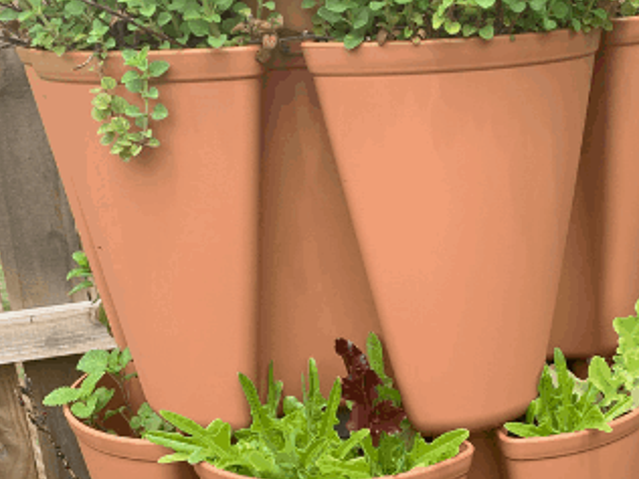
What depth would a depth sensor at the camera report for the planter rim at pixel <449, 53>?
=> About 0.822 meters
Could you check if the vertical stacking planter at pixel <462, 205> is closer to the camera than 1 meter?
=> Yes
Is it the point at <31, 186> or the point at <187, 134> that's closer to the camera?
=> The point at <187, 134>
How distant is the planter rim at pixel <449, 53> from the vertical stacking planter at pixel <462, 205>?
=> About 0.096 meters
